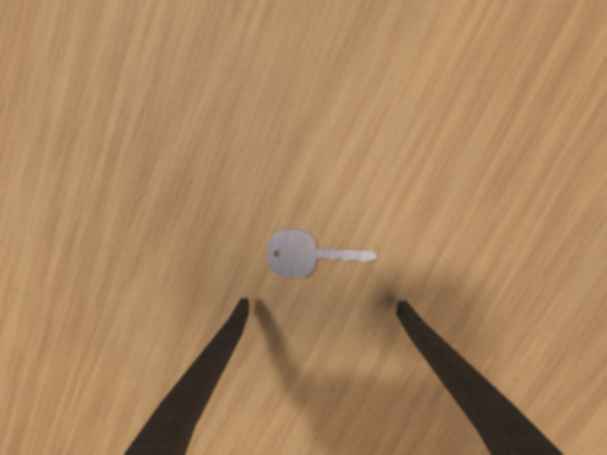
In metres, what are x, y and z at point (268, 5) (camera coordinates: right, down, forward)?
(-0.018, -0.113, 0.117)

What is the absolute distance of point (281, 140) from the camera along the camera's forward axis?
0.412ft

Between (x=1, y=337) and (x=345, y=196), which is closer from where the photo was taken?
(x=345, y=196)

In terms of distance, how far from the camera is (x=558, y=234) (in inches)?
4.98

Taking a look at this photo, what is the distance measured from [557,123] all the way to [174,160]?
205mm

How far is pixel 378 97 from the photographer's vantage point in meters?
0.121

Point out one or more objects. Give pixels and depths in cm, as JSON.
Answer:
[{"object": "key", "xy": [304, 252], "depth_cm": 13.0}]

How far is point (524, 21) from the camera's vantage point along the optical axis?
0.114 m

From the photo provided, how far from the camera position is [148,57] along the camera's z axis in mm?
123

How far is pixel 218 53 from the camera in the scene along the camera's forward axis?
0.121m

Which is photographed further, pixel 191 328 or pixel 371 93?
pixel 191 328

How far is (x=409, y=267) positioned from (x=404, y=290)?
1.4 cm

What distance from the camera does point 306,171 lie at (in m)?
0.127

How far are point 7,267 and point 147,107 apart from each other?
0.438ft

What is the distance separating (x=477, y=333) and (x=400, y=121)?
130 millimetres

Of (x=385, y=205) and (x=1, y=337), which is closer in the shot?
(x=385, y=205)

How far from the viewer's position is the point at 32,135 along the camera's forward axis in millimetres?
130

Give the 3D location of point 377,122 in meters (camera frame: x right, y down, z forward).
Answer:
(0.040, -0.056, 0.123)
